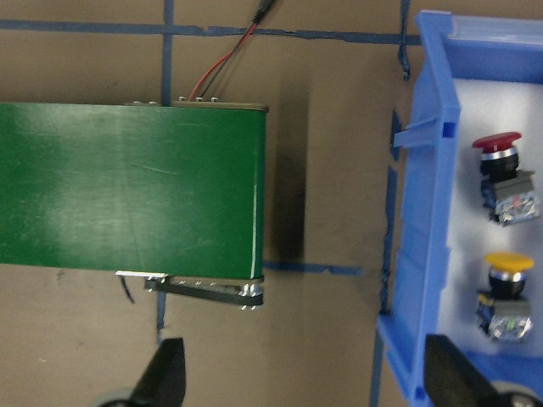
In camera coordinates, the point at column 440, row 84 has a depth of 27.4 centimeters.
The photo places the point at column 517, row 258 at a depth of 35.2 centimeters.
By my estimate, the point at column 434, row 241 is 26.9 centimeters from the camera.
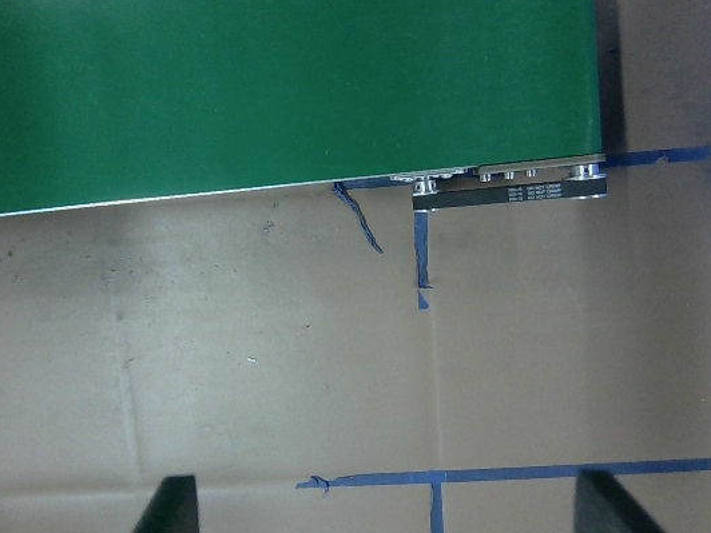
In camera coordinates, the point at column 635, row 530 has a depth of 11.9 centimeters.
The photo places the point at column 508, row 229 at a depth of 47.3 centimeters.
By my estimate, the point at column 58, row 115 is 40.7 centimeters from the camera.
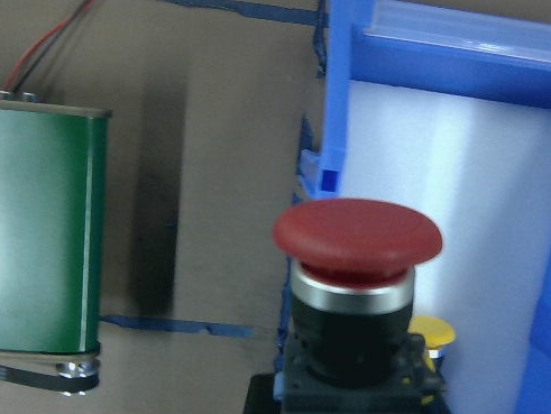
In camera coordinates, the point at column 177, row 319 has a depth of 40.6 centimeters.
The photo places the point at column 94, row 134 at a depth of 31.8 centimeters.
By my estimate, the point at column 145, row 339 is 40.8 centimeters from the camera.
